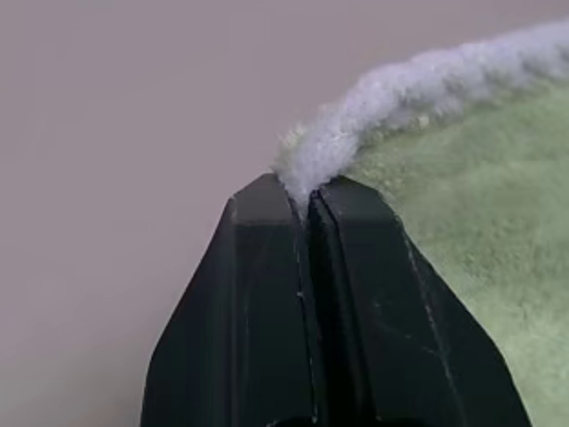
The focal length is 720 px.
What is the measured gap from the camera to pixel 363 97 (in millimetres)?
89

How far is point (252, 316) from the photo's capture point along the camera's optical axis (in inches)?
2.67

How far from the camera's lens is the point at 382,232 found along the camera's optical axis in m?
0.08

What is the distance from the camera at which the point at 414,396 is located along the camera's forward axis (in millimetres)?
63

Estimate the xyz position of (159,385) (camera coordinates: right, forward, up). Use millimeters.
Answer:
(-11, 64, -15)

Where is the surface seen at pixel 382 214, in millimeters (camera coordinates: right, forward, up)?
(10, 80, 0)

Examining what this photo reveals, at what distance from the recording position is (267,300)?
0.07m

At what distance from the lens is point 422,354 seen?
0.07 m

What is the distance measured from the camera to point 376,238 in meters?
0.08

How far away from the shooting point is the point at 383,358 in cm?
6.5

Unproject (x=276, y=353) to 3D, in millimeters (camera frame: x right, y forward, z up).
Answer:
(-1, 65, -12)

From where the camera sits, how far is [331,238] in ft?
0.25
